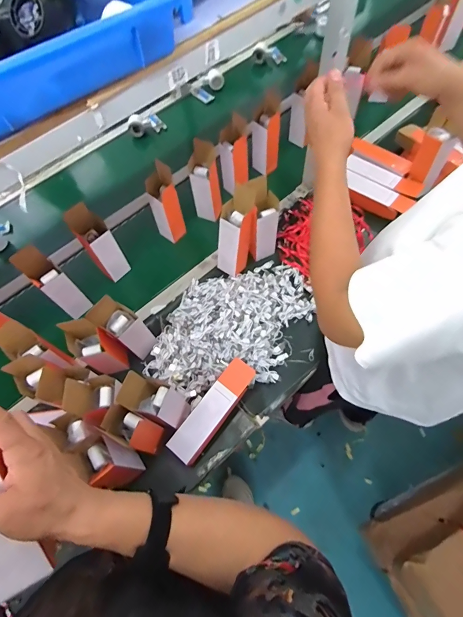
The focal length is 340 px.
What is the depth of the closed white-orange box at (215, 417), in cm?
77.2
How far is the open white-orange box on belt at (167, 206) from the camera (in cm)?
97.6
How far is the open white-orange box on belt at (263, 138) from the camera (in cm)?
107.4
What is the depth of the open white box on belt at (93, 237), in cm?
91.5
